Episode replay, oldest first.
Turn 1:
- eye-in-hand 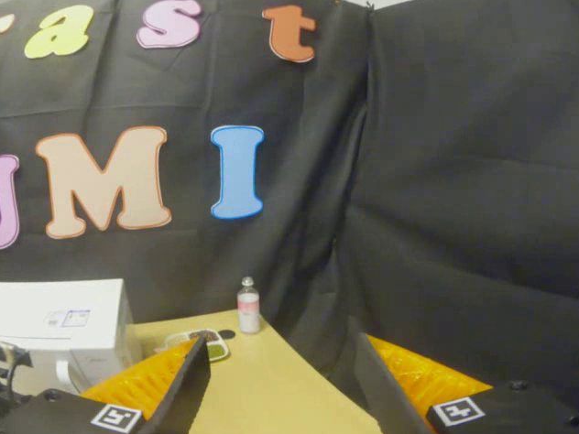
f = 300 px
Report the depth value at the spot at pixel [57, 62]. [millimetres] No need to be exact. I'd estimate 508 millimeters.
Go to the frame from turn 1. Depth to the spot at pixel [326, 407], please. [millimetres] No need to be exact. It's roughly 487 millimeters from the lens.
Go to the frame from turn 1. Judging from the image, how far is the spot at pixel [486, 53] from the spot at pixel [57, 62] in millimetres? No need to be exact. I'd say 1203 millimeters.
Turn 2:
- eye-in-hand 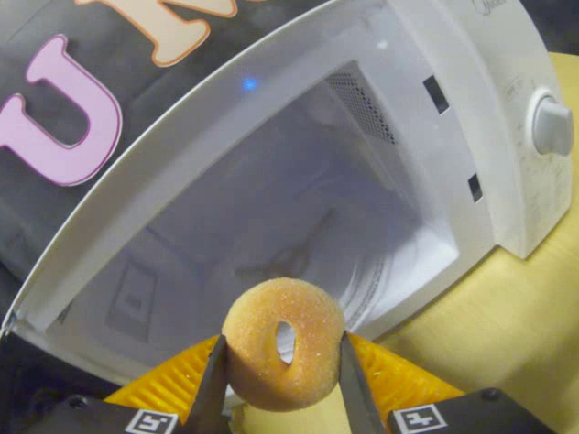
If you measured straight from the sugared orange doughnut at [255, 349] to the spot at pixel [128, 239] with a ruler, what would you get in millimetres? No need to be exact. They're about 84 millimeters apart.
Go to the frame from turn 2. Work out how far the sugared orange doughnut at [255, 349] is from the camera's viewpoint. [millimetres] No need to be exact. It's roughly 117 millimeters from the lens.
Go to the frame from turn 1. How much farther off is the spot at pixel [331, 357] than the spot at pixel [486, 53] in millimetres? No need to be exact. The gap is 556 millimeters.
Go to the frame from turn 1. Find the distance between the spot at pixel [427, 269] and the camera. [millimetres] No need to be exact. 740 millimeters from the camera.
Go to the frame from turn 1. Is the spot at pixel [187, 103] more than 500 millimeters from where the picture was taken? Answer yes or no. yes
